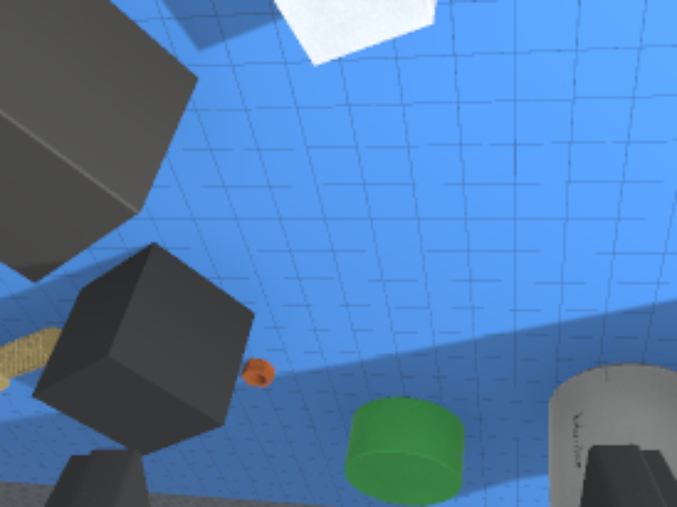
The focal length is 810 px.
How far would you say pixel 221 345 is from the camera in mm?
319

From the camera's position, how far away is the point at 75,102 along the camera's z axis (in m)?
0.21

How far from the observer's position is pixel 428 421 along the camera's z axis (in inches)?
14.30

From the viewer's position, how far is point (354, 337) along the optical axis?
34.2 cm

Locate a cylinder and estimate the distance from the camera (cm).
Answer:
(406, 451), 35.2 cm

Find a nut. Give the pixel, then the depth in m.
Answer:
(258, 372), 0.361 m

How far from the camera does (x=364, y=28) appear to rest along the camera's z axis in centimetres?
19.1

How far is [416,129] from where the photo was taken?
0.25 m

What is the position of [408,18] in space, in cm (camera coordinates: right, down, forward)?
(1.6, -5.4, 18.7)

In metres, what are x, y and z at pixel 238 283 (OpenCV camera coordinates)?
(-0.040, 0.012, 0.326)

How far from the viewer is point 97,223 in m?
0.22

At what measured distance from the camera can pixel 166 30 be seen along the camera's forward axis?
24.0cm
